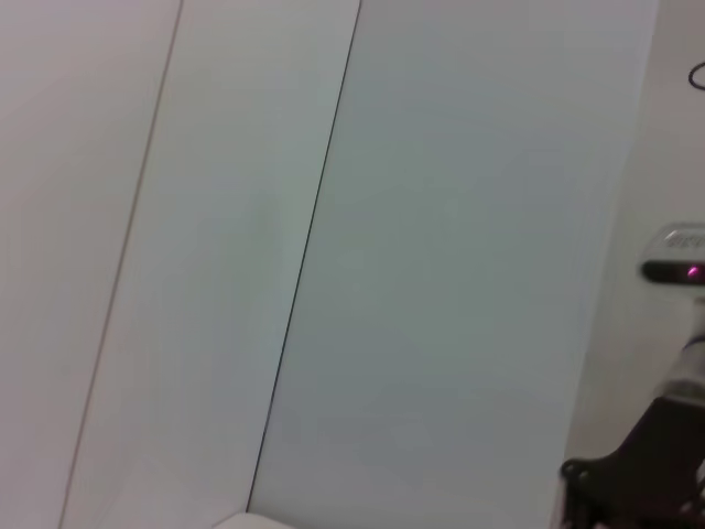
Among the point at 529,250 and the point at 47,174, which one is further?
the point at 529,250

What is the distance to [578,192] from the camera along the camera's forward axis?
871mm

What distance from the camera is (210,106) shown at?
0.61 m

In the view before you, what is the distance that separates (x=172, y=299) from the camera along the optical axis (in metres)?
0.61

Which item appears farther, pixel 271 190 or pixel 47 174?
pixel 271 190

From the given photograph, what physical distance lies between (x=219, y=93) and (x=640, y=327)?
58.69 inches

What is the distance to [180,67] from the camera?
0.55 m

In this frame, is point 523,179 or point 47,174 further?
point 523,179

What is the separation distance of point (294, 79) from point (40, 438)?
468 millimetres

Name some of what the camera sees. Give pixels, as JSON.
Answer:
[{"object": "small pink light", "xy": [692, 271]}]

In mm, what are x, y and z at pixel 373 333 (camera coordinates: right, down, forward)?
(38, 88, 888)

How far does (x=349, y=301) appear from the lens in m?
0.90

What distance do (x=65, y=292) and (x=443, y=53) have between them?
2.030ft

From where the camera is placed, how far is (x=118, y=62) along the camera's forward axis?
478mm

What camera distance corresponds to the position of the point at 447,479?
2.835 ft

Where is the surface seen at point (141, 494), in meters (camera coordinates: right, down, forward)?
(-0.190, 0.212, 0.633)

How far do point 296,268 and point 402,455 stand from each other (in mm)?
280

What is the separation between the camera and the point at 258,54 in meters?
0.67
